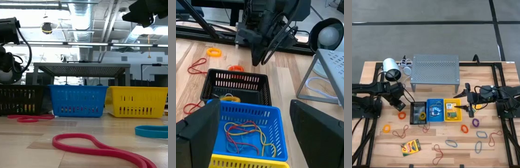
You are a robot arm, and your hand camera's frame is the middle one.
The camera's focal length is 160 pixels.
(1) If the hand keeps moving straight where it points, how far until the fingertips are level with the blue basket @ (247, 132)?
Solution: Approximately 18.9 centimetres
